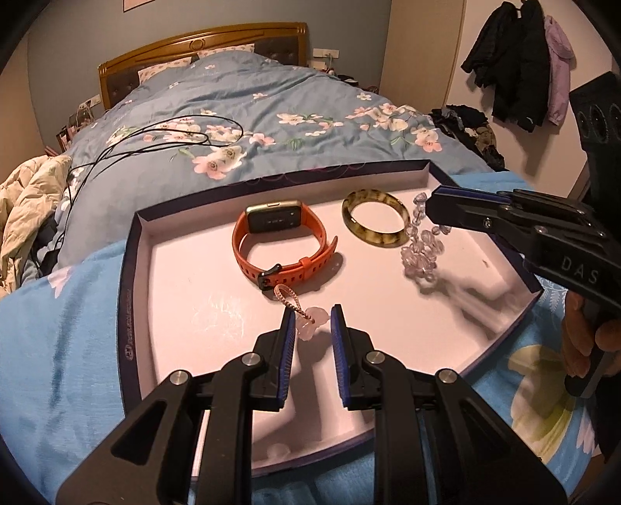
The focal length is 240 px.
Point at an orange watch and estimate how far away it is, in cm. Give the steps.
Pixel: (276, 216)
Endpoints: (245, 275), (312, 211)
Size in the image = √((312 − 245)² + (275 − 211)²) = 93 px
Physical size ≈ 6.7 cm
Distance from the camera = focal length × physical size / size in the image = 240 × 6.7 / 93 = 17.3 cm
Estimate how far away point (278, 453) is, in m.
0.09
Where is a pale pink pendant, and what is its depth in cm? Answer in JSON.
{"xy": [305, 326], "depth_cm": 12.8}
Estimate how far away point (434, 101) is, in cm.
150.0
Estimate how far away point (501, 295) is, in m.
0.16
